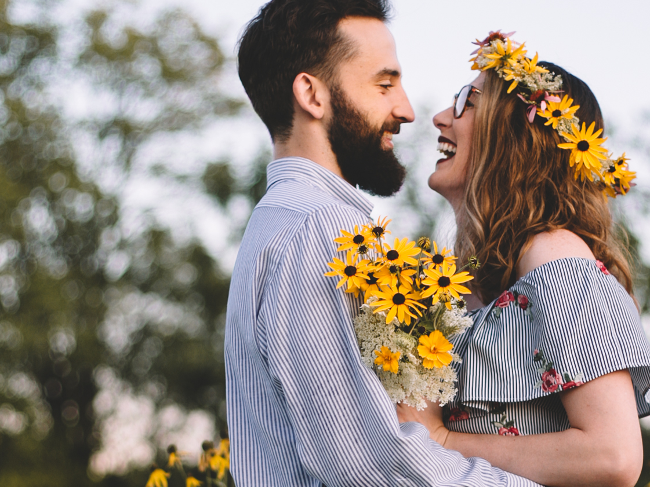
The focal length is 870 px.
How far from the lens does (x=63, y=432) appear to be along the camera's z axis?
15060 millimetres

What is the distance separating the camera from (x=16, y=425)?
1446cm

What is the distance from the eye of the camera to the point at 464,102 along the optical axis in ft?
7.51

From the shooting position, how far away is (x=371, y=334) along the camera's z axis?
1566 mm

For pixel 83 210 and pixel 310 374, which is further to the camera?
pixel 83 210

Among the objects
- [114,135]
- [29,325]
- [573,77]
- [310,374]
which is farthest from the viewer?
[114,135]

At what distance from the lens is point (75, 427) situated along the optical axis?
601 inches

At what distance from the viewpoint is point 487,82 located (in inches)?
88.3

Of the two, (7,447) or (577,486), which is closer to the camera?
(577,486)

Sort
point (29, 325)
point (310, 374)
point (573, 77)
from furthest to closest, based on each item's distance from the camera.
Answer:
1. point (29, 325)
2. point (573, 77)
3. point (310, 374)

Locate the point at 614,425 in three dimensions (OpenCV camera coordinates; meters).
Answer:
(0.55, 0.35, 1.63)

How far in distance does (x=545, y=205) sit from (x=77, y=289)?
14149 mm

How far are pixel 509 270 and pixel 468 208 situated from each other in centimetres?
23

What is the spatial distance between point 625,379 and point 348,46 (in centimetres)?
96

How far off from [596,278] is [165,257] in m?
14.3

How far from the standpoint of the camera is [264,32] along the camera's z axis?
6.92 ft

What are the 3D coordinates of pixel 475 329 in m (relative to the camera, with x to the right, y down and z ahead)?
(0.32, 0.18, 1.84)

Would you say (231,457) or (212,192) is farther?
(212,192)

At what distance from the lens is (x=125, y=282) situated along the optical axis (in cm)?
1576

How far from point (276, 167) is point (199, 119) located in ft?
51.3

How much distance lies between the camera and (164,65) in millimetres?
17010

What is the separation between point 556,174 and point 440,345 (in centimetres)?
68

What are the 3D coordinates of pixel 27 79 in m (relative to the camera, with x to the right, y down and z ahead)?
(-5.45, -3.00, 16.34)
